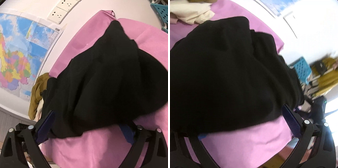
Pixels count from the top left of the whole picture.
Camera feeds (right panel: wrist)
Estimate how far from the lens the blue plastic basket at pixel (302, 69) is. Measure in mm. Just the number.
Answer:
731
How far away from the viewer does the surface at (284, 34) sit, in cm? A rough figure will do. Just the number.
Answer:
41
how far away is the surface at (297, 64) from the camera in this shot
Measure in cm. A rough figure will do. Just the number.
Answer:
77
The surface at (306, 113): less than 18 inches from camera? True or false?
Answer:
True
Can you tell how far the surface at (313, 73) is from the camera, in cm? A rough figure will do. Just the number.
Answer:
91
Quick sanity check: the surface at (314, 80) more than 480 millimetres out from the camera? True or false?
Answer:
True
